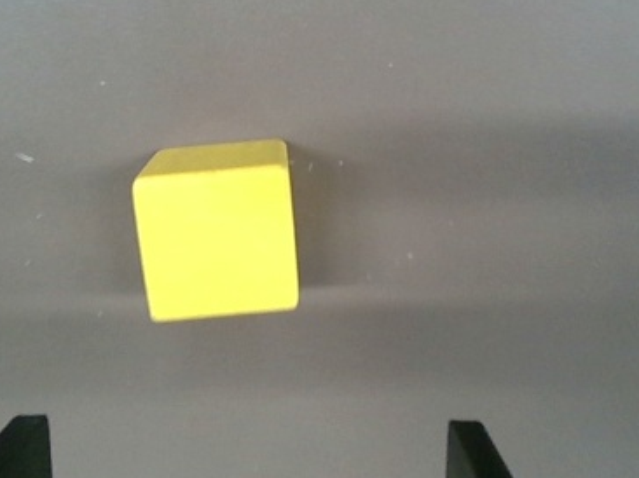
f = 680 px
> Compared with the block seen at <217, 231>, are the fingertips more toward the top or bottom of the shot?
Bottom.
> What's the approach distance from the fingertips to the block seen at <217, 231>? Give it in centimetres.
About 5.8 centimetres.
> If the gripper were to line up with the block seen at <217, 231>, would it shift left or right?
Left.
